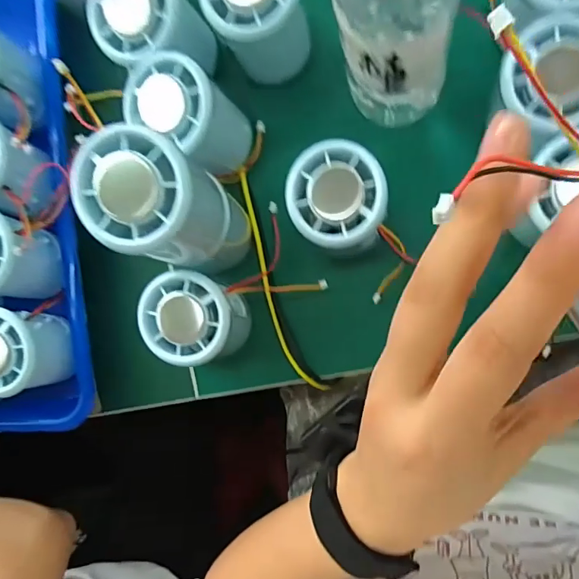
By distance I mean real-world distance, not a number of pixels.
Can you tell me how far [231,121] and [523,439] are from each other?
26.6 cm

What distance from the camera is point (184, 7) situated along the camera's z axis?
0.311m

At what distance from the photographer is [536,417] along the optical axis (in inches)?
6.17

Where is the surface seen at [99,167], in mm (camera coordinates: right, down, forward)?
(-84, -50, 234)

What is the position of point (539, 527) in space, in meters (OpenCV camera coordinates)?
(0.189, 0.179, 0.292)

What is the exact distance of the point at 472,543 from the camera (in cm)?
28.4

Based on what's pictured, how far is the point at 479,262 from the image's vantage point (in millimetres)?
128

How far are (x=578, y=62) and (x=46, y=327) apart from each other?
0.358 m

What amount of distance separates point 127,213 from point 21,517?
24.1cm

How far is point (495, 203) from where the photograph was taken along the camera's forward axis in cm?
12.5

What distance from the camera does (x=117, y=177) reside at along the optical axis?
0.231 metres

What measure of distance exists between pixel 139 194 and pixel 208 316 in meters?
0.084

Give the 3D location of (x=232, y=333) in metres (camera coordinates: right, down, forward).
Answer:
(-0.032, 0.032, 0.285)

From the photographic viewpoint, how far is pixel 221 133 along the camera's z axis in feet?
1.070

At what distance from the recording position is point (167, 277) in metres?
0.294

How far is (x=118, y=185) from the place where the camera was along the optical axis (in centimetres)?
23.1
